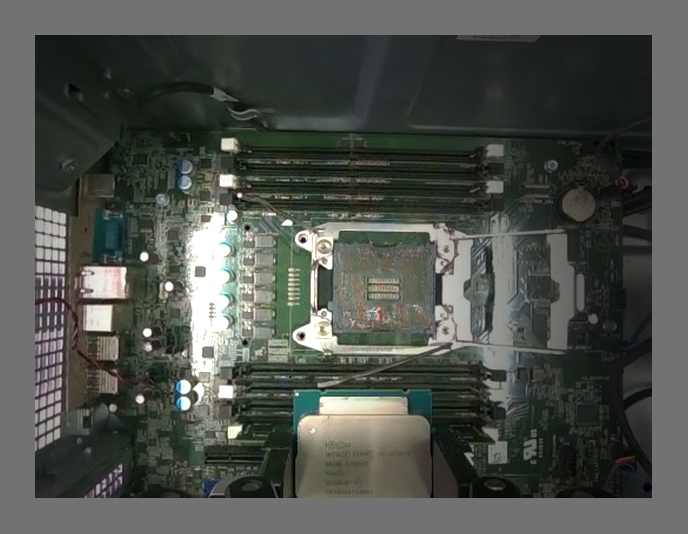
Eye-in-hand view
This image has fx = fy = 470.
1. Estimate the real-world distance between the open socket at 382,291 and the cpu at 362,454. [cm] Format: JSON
{"answer_cm": 13.5}
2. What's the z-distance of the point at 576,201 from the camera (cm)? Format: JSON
{"answer_cm": 27.3}
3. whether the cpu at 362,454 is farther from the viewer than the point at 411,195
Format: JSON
{"answer": false}
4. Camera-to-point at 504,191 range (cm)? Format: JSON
{"answer_cm": 27.8}
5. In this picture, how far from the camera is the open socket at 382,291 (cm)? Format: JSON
{"answer_cm": 27.0}
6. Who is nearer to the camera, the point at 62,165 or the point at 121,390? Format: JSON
{"answer": "point at 62,165"}
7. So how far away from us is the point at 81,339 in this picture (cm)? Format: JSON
{"answer_cm": 24.1}
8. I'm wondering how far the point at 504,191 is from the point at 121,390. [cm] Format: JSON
{"answer_cm": 24.7}
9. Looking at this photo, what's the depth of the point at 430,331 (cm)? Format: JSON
{"answer_cm": 26.8}
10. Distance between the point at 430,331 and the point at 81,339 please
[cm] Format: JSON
{"answer_cm": 19.0}
